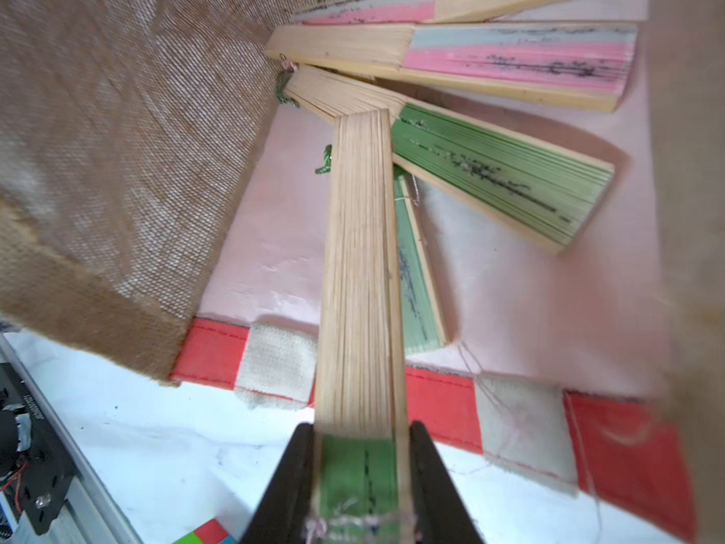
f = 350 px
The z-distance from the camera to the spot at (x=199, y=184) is 20.1 centimeters.
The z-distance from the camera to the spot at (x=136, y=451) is 31.8 centimeters.
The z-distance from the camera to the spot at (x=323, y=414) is 8.7 centimeters.
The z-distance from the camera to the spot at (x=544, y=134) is 17.6 centimeters.
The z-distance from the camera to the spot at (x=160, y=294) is 18.0 centimeters.
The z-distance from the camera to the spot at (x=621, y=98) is 16.2 centimeters.
